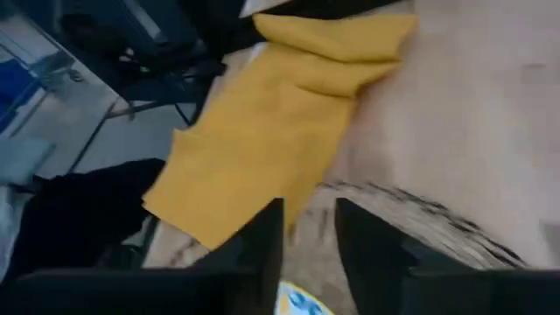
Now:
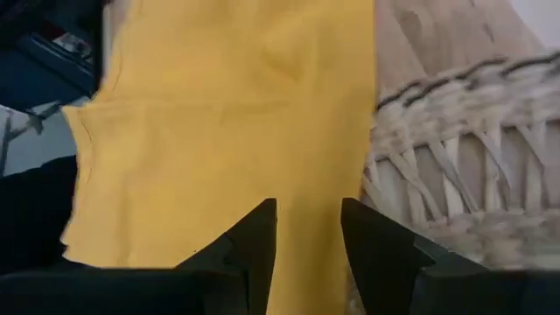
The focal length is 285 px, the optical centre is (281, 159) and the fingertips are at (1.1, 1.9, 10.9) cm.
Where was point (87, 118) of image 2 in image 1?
[184, 140]
